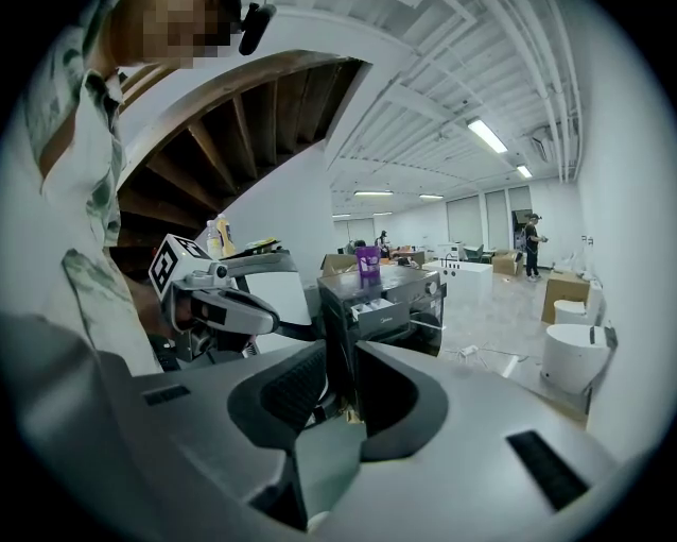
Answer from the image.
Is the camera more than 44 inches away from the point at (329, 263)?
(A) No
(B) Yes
B
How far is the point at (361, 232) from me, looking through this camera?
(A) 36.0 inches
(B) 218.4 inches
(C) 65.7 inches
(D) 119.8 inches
B
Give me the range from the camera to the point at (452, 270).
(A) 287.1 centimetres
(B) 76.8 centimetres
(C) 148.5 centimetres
A
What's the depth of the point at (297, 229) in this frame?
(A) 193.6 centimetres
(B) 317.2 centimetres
A
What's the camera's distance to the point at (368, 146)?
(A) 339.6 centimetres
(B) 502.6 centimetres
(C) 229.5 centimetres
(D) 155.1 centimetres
C
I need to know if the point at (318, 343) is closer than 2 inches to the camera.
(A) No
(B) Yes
A
